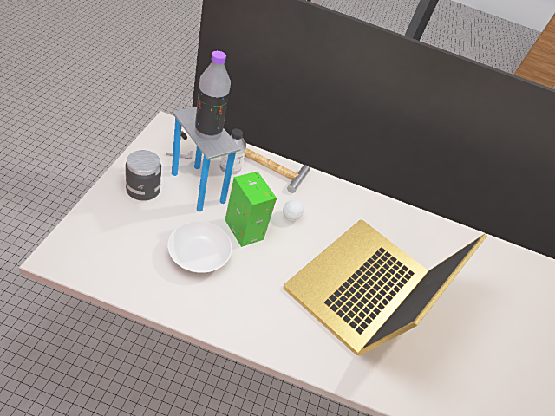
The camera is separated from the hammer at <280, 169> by 135.6 cm.
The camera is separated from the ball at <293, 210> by 121.8 cm.
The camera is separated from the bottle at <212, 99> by 101.0 cm.
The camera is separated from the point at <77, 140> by 232.1 cm.
